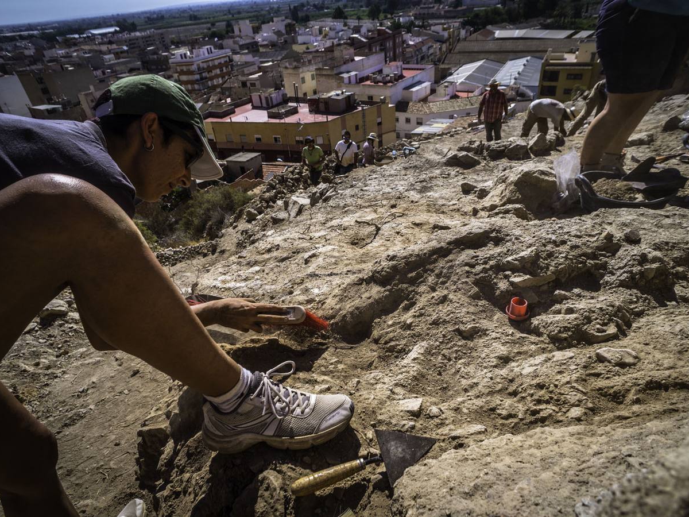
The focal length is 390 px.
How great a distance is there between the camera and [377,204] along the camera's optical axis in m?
4.71

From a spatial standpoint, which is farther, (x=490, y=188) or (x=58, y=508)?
(x=490, y=188)

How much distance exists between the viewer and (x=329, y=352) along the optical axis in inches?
92.0

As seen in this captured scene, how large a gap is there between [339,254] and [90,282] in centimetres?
245

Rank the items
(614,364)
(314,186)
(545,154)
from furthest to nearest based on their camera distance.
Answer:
1. (314,186)
2. (545,154)
3. (614,364)

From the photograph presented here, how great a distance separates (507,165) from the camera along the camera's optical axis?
16.2 feet

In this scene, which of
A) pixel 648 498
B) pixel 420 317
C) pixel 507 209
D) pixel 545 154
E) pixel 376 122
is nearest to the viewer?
pixel 648 498

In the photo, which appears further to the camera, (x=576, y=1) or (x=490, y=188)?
(x=576, y=1)

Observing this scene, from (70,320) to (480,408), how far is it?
4.09 m

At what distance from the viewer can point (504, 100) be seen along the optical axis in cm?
768

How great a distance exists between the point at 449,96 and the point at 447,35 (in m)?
34.1

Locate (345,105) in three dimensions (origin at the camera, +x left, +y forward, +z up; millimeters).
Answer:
(-93, 23249, 9041)

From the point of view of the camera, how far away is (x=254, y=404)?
169cm

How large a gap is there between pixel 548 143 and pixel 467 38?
4956 cm

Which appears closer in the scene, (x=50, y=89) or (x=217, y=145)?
(x=217, y=145)

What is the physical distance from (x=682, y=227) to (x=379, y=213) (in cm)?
263

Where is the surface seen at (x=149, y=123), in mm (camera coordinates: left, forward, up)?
(843, 1708, 583)

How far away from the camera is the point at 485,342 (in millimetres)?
2032

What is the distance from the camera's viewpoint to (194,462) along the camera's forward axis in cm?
191

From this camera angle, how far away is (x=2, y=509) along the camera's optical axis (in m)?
2.27

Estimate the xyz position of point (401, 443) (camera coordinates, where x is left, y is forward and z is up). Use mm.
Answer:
(-236, 1613, -762)

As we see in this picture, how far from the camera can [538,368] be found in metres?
1.78

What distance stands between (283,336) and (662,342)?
1.91 m
